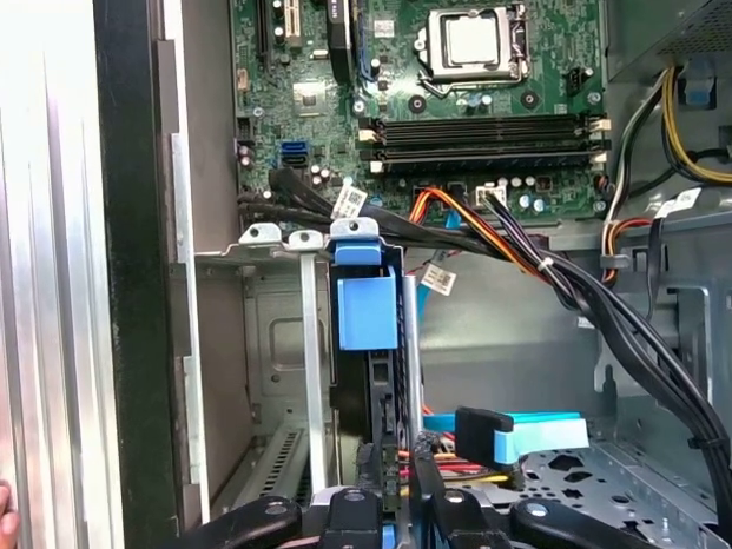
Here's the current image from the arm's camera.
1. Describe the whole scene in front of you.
I'm looking into an opened desktop computer, with a green circuit board at the top and bundles of cables running down the right side. Below the board is a metal bay holding a dark part with blue plastic pieces, and my black gripper fingers reach in from the bottom. Along the left is a ridged silvery surface, with a bit of someone's hand at the edge.
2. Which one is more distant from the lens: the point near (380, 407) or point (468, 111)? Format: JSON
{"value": "point (468, 111)"}
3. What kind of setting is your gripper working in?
My gripper is working inside an open metal computer case.
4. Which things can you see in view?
I can see a green motherboard with a processor and memory slots, black and coloured cables, blue plastic parts, a connector with a light blue pull tab, a metal case, my gripper fingers and part of a person's hand.
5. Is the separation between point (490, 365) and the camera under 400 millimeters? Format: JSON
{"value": true}
